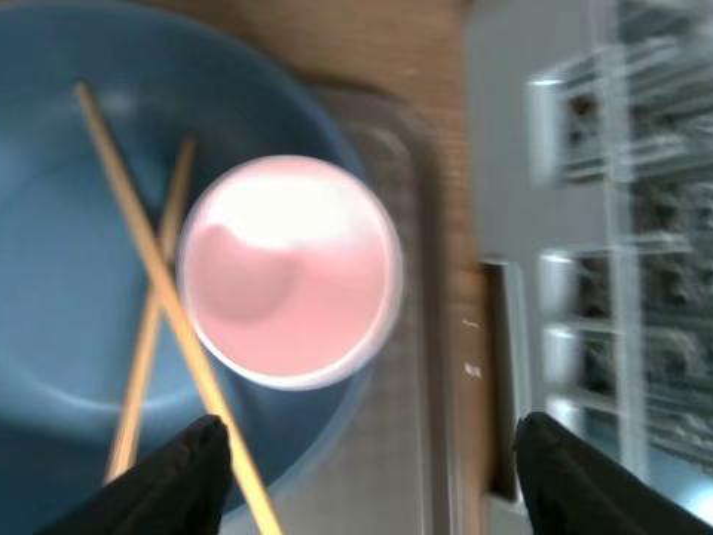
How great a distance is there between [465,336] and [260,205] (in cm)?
18.2

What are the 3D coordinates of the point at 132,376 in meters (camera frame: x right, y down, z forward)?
(-0.086, 0.042, 0.186)

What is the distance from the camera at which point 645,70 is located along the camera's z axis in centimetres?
32.5

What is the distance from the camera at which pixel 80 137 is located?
20.8cm

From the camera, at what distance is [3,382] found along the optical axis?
0.642ft

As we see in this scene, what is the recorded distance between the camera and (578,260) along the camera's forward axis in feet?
0.831

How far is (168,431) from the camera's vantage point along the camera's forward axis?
0.221 metres

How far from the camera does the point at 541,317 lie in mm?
263

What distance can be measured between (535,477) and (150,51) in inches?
7.93

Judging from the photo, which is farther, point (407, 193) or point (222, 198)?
point (407, 193)

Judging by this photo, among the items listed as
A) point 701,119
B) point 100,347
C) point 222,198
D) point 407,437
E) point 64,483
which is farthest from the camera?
point 701,119

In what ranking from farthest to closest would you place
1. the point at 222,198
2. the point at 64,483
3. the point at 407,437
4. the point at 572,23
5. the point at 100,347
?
the point at 407,437
the point at 572,23
the point at 100,347
the point at 64,483
the point at 222,198

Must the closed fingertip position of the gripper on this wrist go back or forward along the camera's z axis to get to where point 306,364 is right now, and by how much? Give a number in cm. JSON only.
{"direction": "forward", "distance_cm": 7.4}

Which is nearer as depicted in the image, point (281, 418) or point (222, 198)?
point (222, 198)

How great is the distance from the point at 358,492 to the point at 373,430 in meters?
0.034

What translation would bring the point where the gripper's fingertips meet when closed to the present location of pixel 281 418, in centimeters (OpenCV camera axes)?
(-3.6, 3.5, 12.7)

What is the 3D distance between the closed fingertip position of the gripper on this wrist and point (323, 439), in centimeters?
12.1

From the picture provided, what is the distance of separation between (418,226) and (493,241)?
0.156 ft

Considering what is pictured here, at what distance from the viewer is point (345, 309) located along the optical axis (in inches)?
7.28

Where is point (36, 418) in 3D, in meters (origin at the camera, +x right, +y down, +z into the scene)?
(-0.132, 0.062, 0.201)

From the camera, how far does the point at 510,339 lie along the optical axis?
11.22 inches

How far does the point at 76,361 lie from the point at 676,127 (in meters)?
0.433

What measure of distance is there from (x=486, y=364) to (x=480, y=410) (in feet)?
0.097

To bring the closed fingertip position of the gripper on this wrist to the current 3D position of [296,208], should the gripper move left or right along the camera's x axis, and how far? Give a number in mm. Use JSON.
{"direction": "left", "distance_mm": 23}

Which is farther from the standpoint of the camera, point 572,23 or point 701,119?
point 701,119

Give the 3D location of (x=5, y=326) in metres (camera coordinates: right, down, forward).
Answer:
(-0.142, 0.024, 0.197)

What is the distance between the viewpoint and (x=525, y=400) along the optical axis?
27.5 cm
